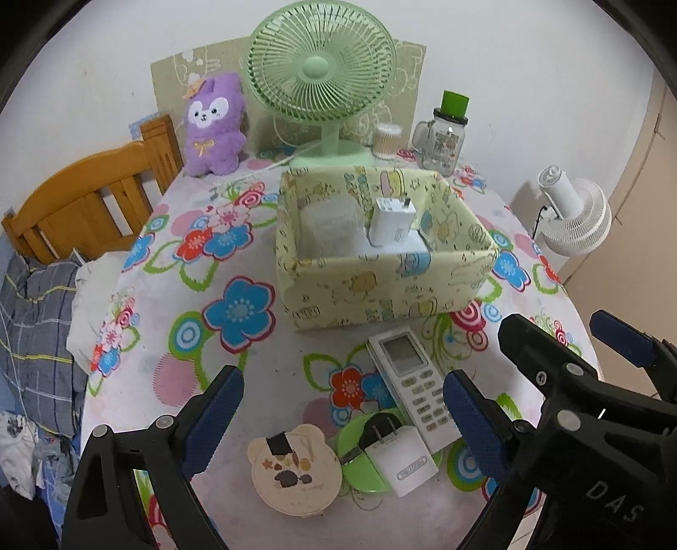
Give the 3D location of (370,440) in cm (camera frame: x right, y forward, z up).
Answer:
(2.4, 18.9, -11.9)

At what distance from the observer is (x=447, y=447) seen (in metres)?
0.196

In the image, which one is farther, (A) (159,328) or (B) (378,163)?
(B) (378,163)

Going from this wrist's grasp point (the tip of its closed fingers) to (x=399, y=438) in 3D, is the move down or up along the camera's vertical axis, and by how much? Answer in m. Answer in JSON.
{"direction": "down", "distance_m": 0.071}

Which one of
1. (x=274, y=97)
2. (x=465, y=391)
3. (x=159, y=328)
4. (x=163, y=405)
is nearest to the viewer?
(x=465, y=391)

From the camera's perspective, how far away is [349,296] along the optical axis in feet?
0.697

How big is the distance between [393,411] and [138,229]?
799mm

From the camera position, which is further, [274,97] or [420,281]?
[274,97]

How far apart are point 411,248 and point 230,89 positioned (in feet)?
1.507

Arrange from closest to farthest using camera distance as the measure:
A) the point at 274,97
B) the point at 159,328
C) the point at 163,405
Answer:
the point at 163,405
the point at 159,328
the point at 274,97

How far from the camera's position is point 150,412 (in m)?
0.191

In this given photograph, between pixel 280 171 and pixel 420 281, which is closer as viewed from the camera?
pixel 420 281

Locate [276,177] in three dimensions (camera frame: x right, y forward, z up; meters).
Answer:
(-0.122, 0.439, 0.222)

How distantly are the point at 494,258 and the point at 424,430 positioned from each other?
0.162 m

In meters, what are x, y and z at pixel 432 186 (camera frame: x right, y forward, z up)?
(0.117, 0.300, 0.141)

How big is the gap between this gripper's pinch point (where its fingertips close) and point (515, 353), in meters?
0.084

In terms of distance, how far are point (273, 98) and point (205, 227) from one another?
22.3cm

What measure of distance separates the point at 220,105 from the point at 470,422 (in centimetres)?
56.6

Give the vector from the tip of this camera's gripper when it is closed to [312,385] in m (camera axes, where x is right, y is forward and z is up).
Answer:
(-0.027, 0.098, -0.047)

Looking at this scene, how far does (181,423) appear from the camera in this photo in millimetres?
68

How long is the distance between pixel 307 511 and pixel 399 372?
144mm

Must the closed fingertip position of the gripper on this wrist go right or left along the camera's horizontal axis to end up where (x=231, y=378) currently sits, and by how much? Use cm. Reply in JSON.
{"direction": "left", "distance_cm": 4.6}

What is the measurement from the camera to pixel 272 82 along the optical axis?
0.265 m

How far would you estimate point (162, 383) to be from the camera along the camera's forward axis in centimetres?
21.2

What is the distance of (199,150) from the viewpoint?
0.394 meters

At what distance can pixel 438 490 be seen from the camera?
0.171 metres

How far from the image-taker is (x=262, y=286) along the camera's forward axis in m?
0.290
